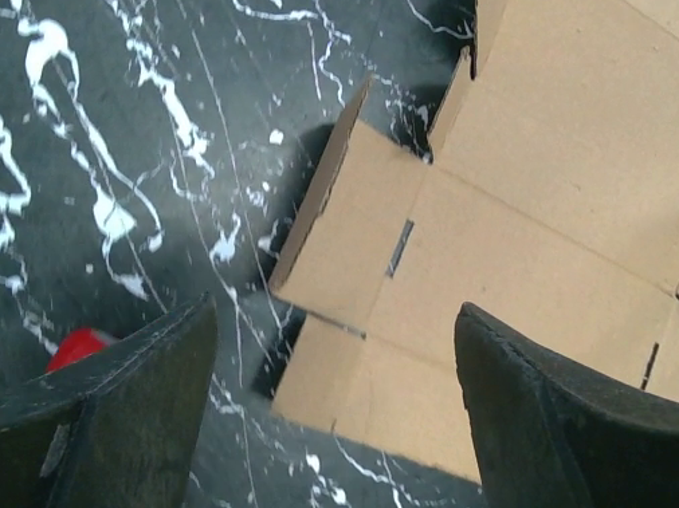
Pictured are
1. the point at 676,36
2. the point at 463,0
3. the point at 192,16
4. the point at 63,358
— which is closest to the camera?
the point at 63,358

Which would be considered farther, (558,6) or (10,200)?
(558,6)

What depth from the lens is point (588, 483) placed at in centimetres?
7.1

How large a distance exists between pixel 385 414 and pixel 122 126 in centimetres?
17.9

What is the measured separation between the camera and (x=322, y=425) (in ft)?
0.80

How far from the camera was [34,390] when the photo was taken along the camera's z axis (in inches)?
3.27

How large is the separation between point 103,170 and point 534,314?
0.23 m

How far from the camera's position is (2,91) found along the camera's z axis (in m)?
0.21

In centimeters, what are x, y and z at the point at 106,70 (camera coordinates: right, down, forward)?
(-9.9, -7.8, 22.0)

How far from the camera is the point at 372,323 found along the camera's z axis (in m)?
0.26

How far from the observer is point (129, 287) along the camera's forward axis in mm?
224

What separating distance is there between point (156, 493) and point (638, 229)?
297mm

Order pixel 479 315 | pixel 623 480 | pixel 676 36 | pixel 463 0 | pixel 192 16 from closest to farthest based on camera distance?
1. pixel 623 480
2. pixel 479 315
3. pixel 192 16
4. pixel 463 0
5. pixel 676 36

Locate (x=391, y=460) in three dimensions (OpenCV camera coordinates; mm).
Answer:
(26, 102, 261)

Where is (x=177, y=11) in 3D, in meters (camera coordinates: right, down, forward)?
(-0.071, -0.107, 0.228)

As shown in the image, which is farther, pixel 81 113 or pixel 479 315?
pixel 81 113

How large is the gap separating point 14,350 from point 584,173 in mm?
293

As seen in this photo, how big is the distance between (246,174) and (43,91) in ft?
0.29

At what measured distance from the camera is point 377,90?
0.26 metres

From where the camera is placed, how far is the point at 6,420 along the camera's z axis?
0.209 ft

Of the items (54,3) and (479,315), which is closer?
(479,315)

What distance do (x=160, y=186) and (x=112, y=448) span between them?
16.1 cm

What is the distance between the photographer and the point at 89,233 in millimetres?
219
